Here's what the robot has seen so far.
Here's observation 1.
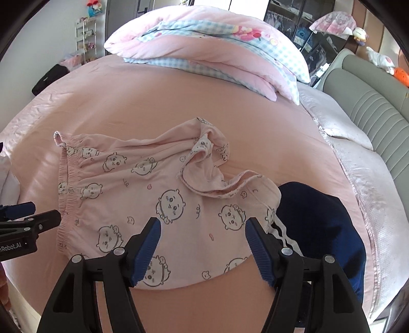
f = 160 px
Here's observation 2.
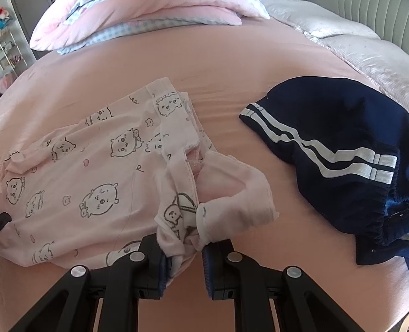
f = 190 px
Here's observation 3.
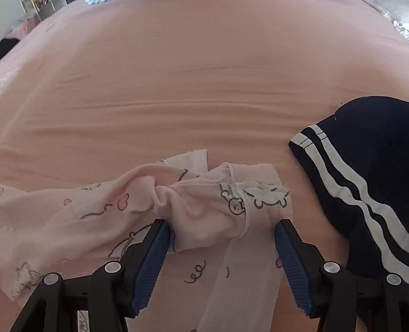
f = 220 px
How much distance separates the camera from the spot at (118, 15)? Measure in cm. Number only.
45.0
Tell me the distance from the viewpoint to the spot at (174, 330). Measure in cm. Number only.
11.5
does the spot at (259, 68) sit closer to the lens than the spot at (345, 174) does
no
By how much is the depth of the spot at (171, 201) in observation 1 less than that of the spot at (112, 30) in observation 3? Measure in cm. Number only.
18.4
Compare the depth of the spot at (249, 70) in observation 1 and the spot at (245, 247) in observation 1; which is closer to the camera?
spot at (245, 247) in observation 1
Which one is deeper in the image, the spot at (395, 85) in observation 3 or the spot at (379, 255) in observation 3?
spot at (395, 85) in observation 3
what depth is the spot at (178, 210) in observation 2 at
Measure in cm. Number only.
9.4
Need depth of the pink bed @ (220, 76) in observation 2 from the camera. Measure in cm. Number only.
32.1
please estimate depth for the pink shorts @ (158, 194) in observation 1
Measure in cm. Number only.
20.9
